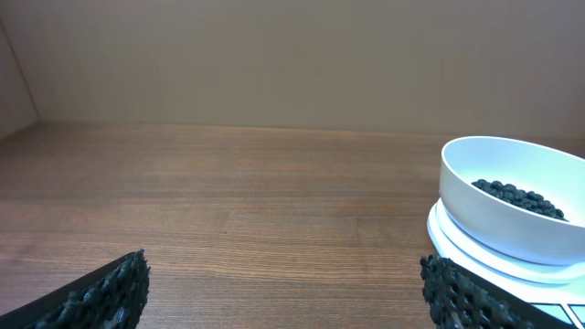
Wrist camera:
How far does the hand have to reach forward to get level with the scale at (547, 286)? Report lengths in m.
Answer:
roughly 0.121 meters
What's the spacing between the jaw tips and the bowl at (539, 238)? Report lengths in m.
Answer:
roughly 0.249 meters
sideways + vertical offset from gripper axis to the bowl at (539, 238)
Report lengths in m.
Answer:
right 0.201 meters; down 0.087 meters
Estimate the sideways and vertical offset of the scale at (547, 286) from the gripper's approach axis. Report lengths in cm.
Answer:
right 23.1 centimeters; down 14.5 centimeters
